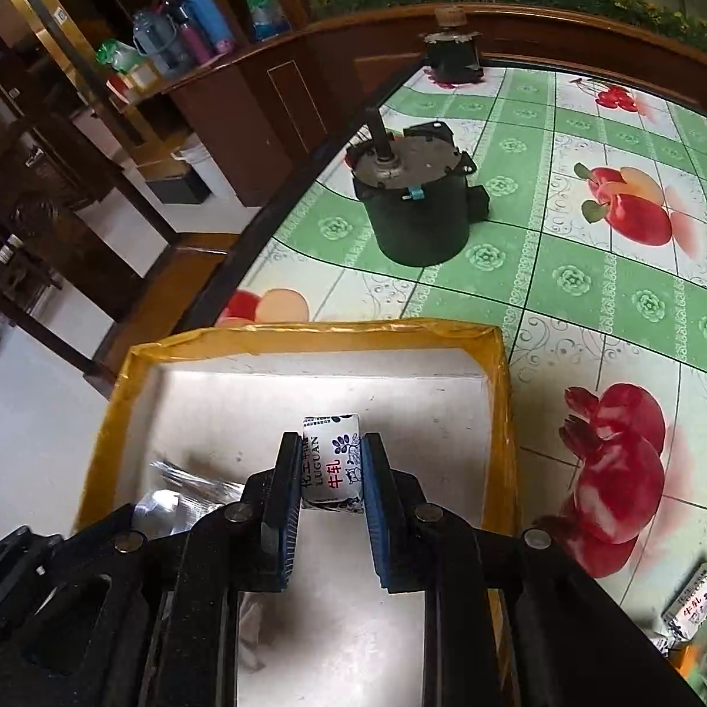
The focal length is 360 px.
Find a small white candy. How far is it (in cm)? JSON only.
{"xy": [332, 466], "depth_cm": 11.7}
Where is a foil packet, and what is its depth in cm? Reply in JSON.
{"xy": [180, 484], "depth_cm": 15.7}
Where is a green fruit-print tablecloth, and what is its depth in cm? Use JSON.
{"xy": [597, 296], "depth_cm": 15.1}
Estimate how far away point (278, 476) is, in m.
0.097
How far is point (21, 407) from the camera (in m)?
1.700
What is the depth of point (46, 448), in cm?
142.3
